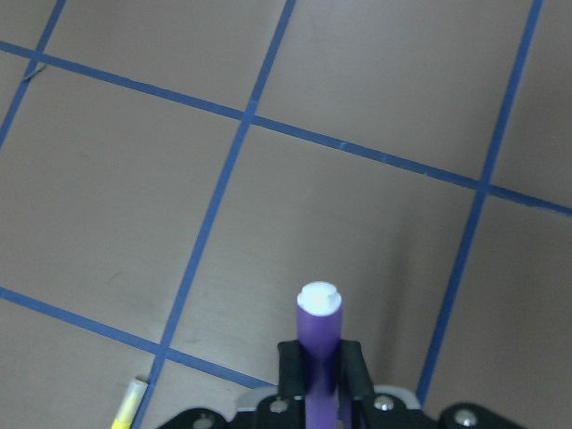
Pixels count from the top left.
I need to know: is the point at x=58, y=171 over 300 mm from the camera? Yes.
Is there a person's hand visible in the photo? No, there is no hand in view.
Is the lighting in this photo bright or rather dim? Rather dim
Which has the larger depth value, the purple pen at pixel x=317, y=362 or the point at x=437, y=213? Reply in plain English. Looking at the purple pen at pixel x=317, y=362 and the point at x=437, y=213, the one further back is the point at x=437, y=213.
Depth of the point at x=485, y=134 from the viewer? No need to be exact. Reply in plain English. From the lens, the point at x=485, y=134 is about 420 mm away.
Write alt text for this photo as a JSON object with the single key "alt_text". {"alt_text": "A black gripper holds a purple object with a white tip above a grey surface marked with a grid of blue lines, with a yellow and white object at the lower left."}
